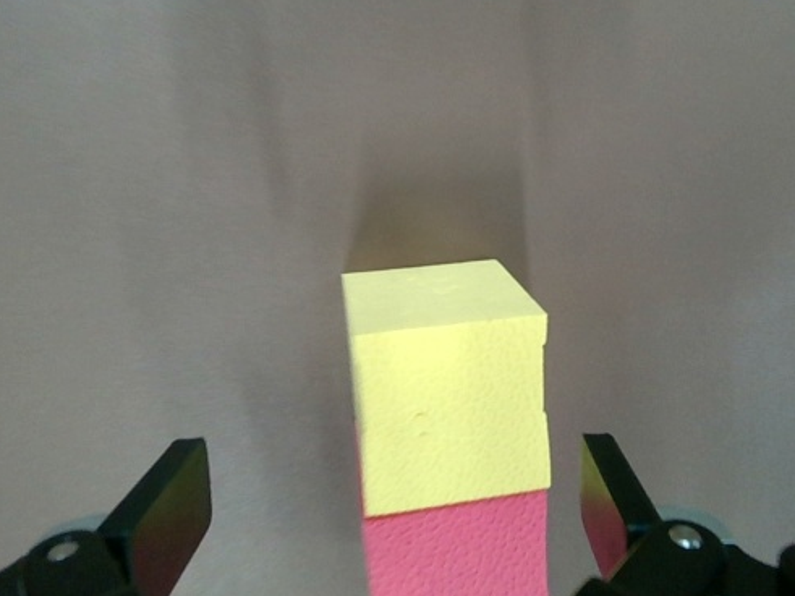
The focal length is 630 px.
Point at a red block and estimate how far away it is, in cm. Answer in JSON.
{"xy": [455, 549], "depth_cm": 18.3}
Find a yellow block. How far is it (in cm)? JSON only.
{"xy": [446, 386], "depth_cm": 17.3}
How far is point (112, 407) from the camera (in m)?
0.23
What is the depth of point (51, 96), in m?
0.20
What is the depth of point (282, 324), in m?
0.23
